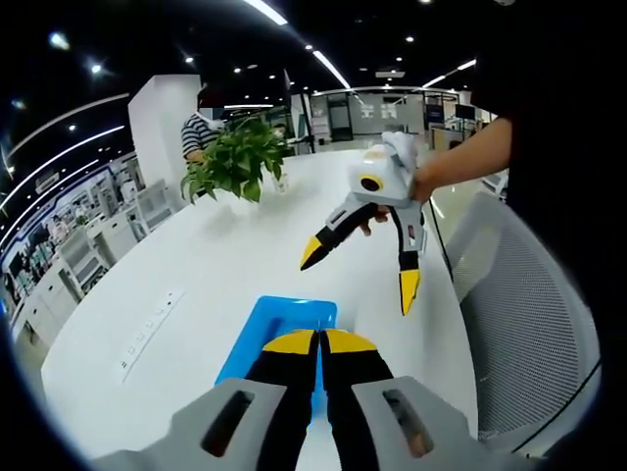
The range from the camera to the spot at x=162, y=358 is 249 millimetres.
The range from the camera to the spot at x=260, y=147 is 610 millimetres.
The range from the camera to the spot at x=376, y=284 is 365 millimetres.
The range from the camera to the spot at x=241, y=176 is 612 millimetres.
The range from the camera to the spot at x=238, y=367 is 222 millimetres.
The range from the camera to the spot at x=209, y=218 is 791 millimetres.
